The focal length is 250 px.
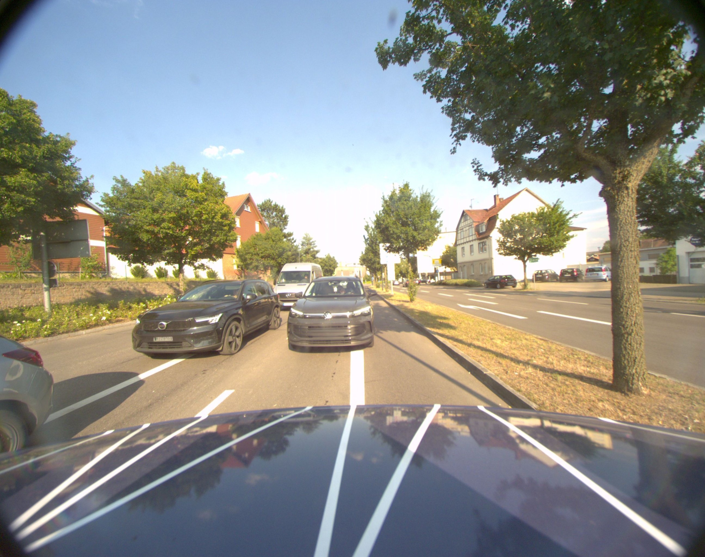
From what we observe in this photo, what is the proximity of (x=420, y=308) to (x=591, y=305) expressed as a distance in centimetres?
805

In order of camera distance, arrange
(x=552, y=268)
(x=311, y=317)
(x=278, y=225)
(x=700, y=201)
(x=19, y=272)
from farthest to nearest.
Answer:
(x=278, y=225)
(x=552, y=268)
(x=19, y=272)
(x=700, y=201)
(x=311, y=317)

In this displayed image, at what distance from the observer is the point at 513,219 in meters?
22.4

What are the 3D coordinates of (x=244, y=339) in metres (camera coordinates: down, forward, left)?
(1.38, 5.85, 2.59)

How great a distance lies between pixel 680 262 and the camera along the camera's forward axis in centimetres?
2181

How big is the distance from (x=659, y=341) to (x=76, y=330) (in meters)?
16.1

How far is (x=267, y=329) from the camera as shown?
24.7ft

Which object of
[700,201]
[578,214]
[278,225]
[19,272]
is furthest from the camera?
[278,225]

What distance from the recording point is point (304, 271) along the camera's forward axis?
13.5 m

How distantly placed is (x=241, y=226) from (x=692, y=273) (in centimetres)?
4780

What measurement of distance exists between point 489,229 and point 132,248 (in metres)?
37.0

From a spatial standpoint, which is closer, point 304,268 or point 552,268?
point 304,268

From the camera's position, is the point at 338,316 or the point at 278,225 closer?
the point at 338,316

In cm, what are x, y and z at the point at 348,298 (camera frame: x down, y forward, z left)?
(48, 681, 16)

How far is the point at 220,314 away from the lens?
5.15m

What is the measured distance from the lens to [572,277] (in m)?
26.4

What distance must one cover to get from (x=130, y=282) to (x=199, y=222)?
10.4 metres

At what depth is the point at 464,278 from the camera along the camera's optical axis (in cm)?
4152

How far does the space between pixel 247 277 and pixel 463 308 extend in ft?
104

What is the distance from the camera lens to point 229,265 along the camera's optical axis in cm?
3306

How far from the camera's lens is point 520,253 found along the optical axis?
21982 millimetres

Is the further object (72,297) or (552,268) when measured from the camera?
(552,268)

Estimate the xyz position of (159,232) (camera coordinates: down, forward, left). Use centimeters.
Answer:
(-253, 1277, 1004)
